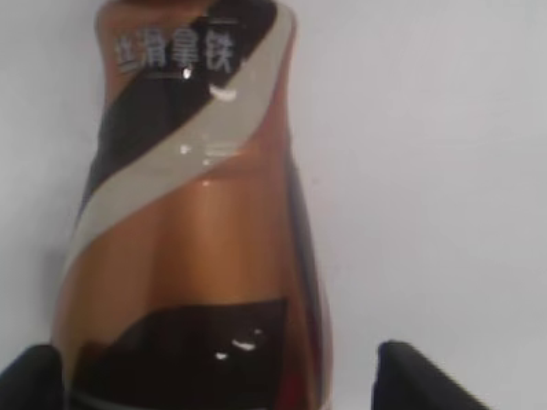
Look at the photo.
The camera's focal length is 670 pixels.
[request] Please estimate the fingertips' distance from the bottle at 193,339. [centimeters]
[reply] about 1.3 cm
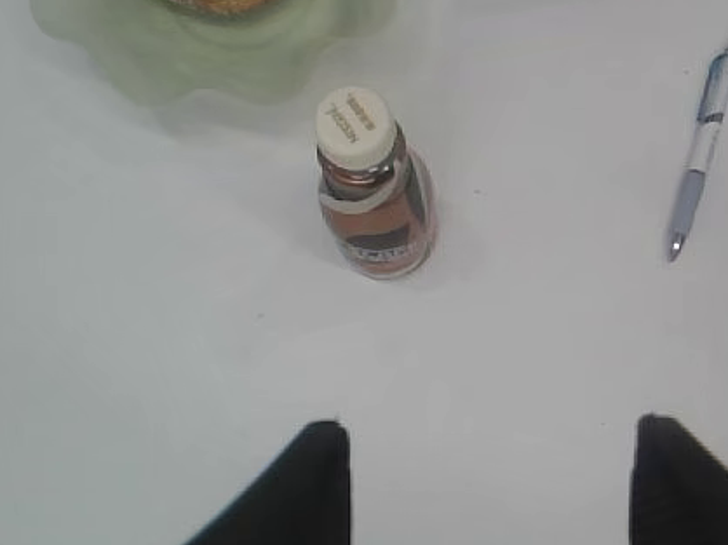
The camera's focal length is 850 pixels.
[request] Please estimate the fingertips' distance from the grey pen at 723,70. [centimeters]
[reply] about 44.6 cm
